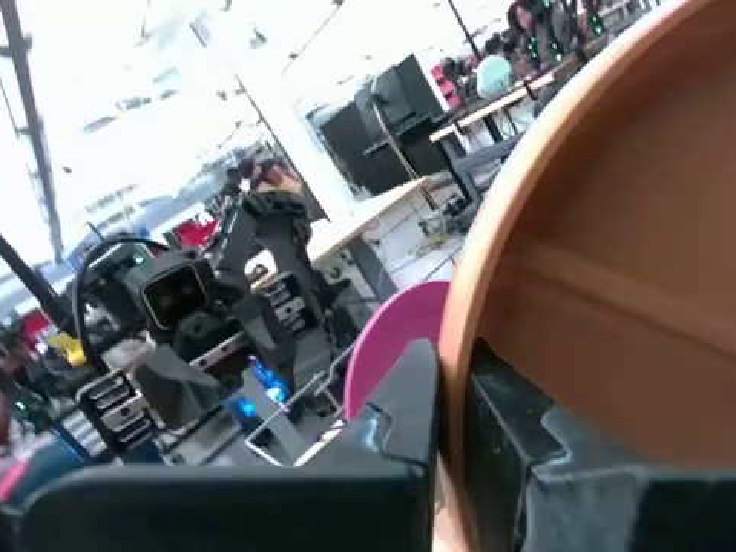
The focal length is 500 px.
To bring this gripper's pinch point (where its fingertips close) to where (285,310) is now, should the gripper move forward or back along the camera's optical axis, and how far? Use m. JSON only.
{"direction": "forward", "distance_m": 0.342}

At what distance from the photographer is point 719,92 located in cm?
11.0

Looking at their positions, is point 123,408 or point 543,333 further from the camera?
point 123,408

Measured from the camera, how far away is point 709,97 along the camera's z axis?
0.11 m

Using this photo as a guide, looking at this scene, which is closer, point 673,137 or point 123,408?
point 673,137

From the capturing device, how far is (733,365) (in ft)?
0.39

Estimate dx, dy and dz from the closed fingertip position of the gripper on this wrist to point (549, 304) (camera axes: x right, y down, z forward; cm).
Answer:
(2.5, -1.2, 0.7)

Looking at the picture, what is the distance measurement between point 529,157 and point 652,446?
0.269 ft

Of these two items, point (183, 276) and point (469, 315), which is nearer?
point (469, 315)

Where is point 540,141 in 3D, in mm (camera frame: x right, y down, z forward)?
(32, -25, 90)

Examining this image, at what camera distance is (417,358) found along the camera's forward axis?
0.291 ft

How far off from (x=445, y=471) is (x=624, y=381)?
5.6cm

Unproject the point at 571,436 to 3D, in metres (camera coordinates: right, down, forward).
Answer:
(0.026, 0.020, 0.062)

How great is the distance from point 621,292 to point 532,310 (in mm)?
23

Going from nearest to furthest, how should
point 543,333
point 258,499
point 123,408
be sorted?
point 258,499 < point 543,333 < point 123,408

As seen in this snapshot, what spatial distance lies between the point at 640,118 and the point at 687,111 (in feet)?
0.04

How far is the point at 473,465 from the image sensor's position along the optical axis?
87 millimetres

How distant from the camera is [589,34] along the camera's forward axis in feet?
9.08

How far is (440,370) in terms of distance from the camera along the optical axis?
0.284 ft

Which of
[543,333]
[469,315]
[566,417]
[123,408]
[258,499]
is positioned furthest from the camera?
[123,408]

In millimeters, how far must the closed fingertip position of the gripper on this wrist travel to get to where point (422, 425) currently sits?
44

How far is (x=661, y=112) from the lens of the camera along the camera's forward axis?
11.0 cm

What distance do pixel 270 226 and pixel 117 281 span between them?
25.8 centimetres

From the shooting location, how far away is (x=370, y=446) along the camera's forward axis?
0.198 ft

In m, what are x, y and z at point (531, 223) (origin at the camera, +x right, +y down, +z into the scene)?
(0.037, -0.012, 0.111)

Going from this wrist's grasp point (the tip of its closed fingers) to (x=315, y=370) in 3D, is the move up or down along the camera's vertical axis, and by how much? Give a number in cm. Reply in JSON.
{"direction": "down", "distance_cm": 10.0}

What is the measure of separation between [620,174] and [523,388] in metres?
0.07
